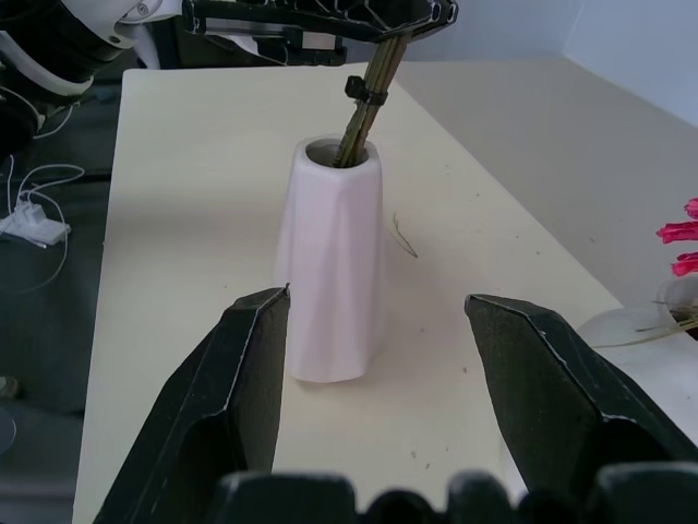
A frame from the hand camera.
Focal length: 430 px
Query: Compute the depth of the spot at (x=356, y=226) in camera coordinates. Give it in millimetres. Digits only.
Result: 209
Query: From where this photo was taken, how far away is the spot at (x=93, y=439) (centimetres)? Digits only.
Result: 23.8
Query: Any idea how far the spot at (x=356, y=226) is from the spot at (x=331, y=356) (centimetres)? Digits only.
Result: 8.7
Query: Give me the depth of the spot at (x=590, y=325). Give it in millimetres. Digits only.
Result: 193
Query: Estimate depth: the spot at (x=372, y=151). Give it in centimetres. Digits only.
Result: 21.0
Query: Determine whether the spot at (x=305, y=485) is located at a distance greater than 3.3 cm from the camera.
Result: yes
